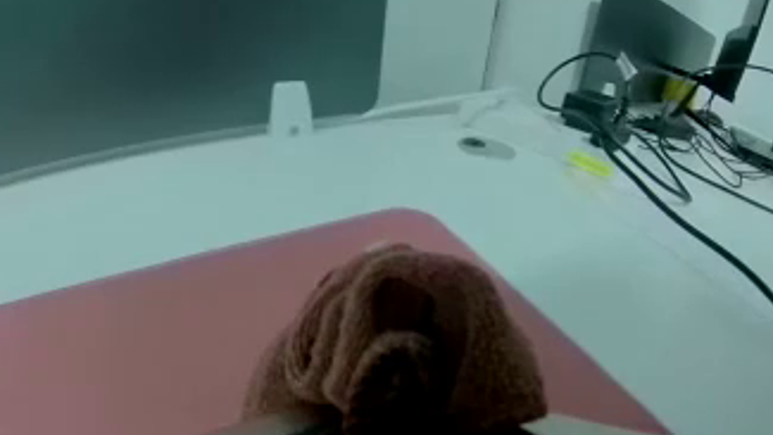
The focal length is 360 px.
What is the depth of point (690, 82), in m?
0.75
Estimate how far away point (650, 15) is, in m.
0.60
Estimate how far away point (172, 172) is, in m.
0.27
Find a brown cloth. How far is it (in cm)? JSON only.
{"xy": [405, 341], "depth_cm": 8.7}
